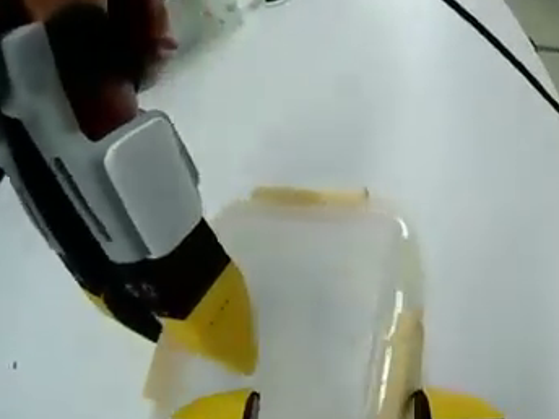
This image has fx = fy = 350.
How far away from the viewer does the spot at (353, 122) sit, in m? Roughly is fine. 0.30 meters.
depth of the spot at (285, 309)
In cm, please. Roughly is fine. 22 centimeters.
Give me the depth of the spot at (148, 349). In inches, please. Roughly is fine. 10 inches.
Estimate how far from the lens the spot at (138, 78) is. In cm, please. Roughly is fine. 9 centimeters.
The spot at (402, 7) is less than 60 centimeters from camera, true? Yes.
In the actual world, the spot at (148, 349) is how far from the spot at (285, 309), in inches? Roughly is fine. 5 inches.
